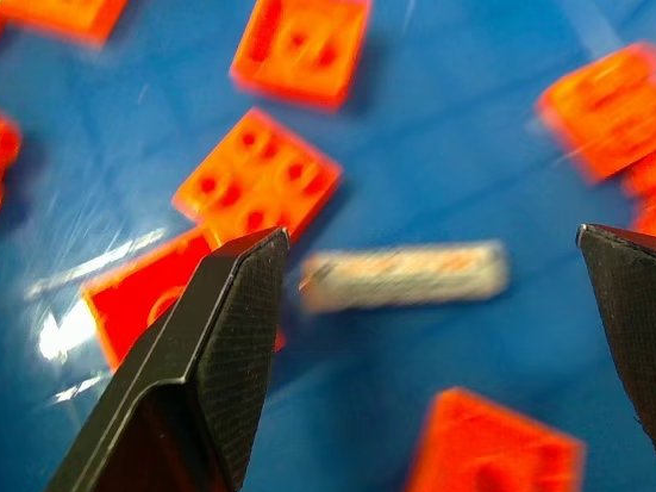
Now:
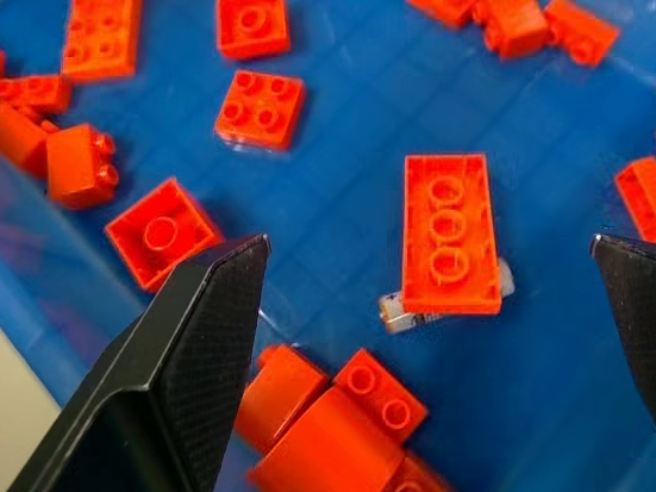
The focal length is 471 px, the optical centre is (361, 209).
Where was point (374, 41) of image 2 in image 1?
[472, 144]
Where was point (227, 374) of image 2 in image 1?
on the gripper
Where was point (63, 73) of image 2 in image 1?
out of view
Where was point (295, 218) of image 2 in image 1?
hidden
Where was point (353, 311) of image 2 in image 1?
out of view
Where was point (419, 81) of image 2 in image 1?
[514, 239]
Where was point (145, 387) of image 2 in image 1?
on the gripper
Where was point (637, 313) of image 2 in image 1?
on the gripper
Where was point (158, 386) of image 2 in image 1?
on the gripper
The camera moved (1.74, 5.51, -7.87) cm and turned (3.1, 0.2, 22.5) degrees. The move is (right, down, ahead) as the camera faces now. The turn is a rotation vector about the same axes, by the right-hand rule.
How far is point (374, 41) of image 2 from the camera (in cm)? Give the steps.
Match in image 1: (472, 144)
Lens distortion: small
Without the rotation = (472, 144) rotated by (-3.1, -0.2, -22.5) degrees = (441, 132)
Shift in y = 132 - 41 = 91 px
Pixels from centre = 132 - 209 = -77 px
Depth = (focal length · move down - pixels from centre · move ahead) / shift = (471 · 5.51 - (-77) · (-7.87)) / 91 = (2595.21 - 605.99) / 91 = 1989.22 / 91 = 21.9 cm
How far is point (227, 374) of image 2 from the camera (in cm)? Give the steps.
Match in image 1: it moves with the camera, so can't triangulate
Estimated depth ≈ 7.7 cm
